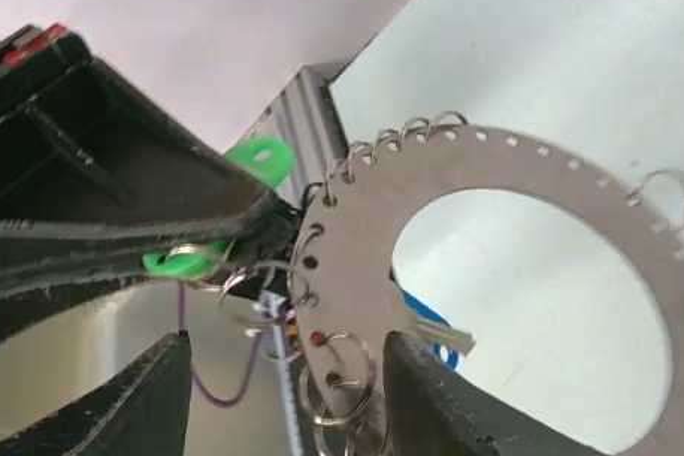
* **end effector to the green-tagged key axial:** 5.1 centimetres
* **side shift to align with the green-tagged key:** 0.8 centimetres left
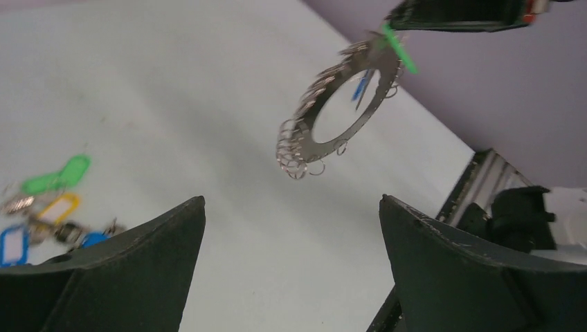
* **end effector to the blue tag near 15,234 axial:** 6.3 centimetres
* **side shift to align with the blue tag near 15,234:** 29.2 centimetres left
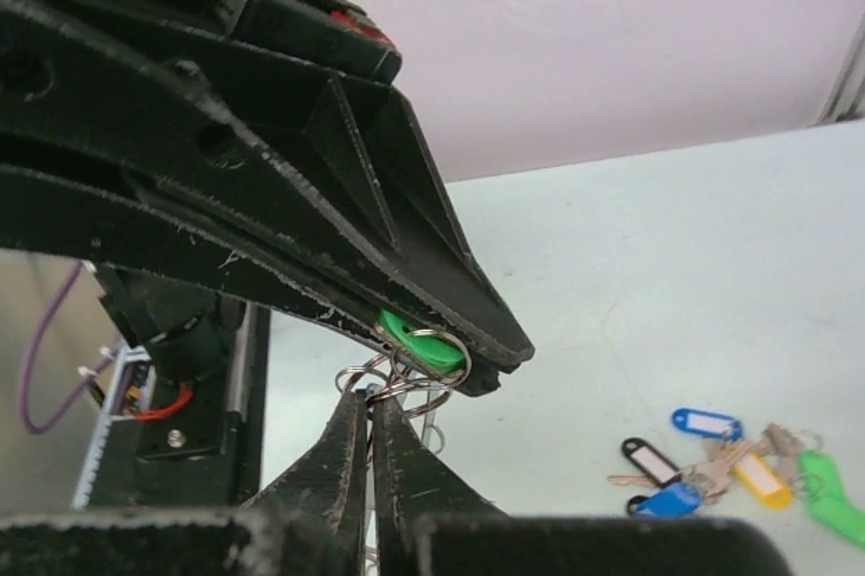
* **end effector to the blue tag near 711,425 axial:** 15.0 centimetres
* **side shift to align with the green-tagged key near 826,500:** 30.2 centimetres right
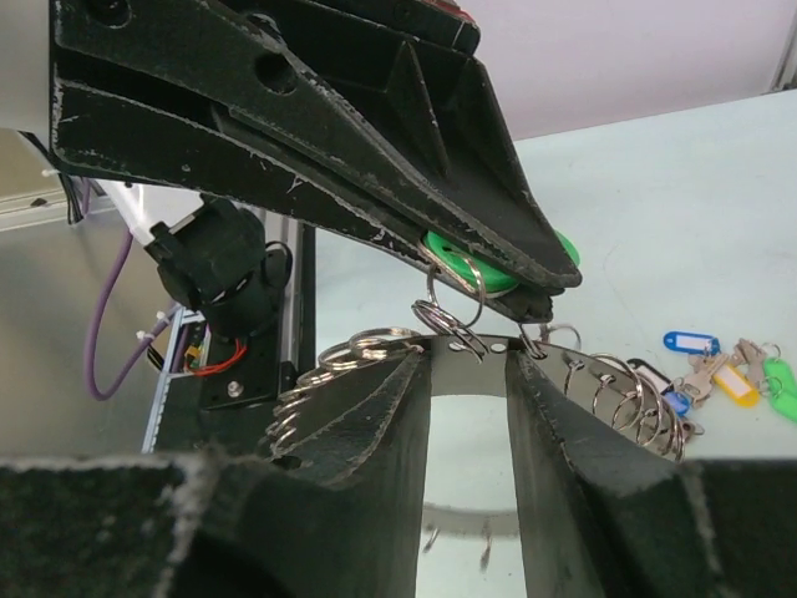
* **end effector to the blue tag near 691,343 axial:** 19.6 centimetres
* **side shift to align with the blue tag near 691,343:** 20.1 centimetres right
